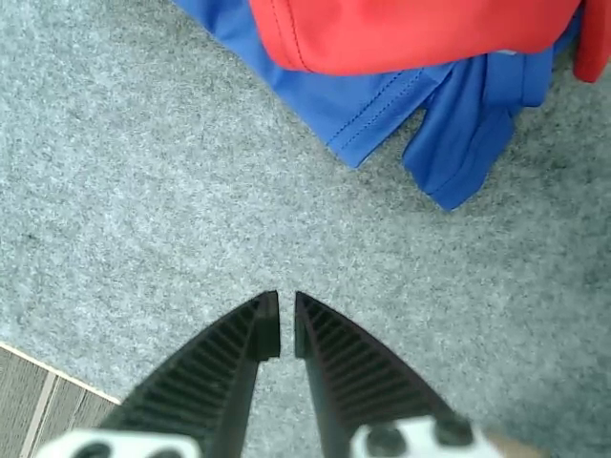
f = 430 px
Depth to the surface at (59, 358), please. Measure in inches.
11.0 inches.

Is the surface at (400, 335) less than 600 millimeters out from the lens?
Yes.

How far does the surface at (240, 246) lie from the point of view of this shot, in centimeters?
25.3 centimeters.

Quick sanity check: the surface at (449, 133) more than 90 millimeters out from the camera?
Yes.

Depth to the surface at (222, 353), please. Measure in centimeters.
10.2 centimeters.

